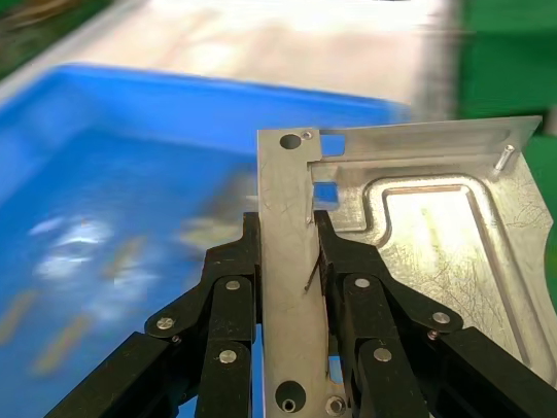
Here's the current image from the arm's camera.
Are the camera and the surface at 549,79 separated by more than 60 cm? Answer yes or no.
=> Yes
Are the camera and the surface at 122,234 separated by more than 26 cm? Answer yes or no.
=> Yes
Are the camera and the surface at 542,168 separated by more than 200 cm? Answer yes or no.
=> No
Are the camera and the surface at 188,186 separated by more than 19 cm? Answer yes or no.
=> Yes
Are the camera and the surface at 47,219 separated by more than 60 cm? Answer yes or no.
=> No
Are the camera and the surface at 497,75 separated by more than 300 cm? Answer yes or no.
=> No
Report the depth value at the surface at 317,98. No need to be exact. Tell me briefly.
=> The camera is 39 cm from the surface at 317,98.
Can you estimate how far the surface at 122,234 is from the surface at 47,219? No need to be exact. Tell me briefly.
=> I'd say 8 cm.
